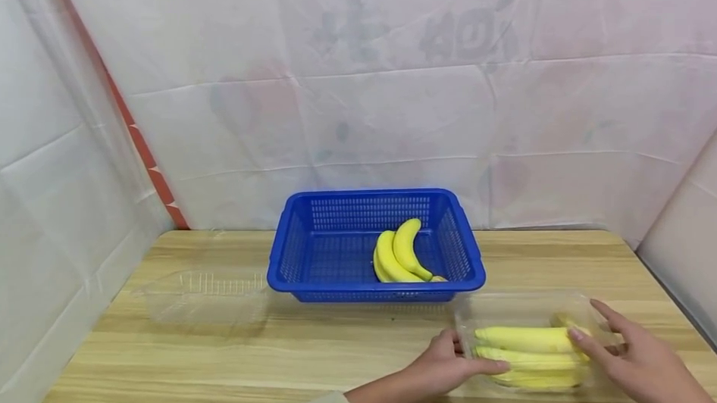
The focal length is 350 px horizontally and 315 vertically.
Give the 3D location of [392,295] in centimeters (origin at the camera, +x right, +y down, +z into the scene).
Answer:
(5.6, 17.3, 59.1)

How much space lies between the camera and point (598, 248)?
713 millimetres

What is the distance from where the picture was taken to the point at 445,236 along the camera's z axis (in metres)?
0.702

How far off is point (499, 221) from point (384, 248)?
283 mm

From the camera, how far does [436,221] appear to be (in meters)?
0.751

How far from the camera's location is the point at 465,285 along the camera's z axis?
55.7 cm

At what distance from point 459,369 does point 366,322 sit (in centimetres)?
20.3

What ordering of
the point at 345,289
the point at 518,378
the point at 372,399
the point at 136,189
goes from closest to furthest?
the point at 372,399
the point at 518,378
the point at 345,289
the point at 136,189

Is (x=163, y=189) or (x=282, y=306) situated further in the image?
(x=163, y=189)

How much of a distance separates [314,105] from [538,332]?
20.31 inches

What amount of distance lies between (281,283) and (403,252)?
0.227m

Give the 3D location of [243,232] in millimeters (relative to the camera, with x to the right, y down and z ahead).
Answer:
(-262, 79, 791)

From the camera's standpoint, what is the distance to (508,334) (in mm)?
509

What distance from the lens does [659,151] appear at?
0.606 m

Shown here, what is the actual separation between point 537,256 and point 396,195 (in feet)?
0.976

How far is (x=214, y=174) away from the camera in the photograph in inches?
27.45

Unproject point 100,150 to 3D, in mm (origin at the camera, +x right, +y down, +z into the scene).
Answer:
(-454, -100, 592)

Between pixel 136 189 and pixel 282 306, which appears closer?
pixel 282 306

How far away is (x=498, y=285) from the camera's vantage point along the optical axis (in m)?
0.651

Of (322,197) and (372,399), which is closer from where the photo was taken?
(372,399)

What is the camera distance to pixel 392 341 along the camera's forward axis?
0.594 m

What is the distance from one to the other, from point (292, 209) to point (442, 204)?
0.305m

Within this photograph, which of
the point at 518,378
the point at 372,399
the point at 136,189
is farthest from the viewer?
the point at 136,189
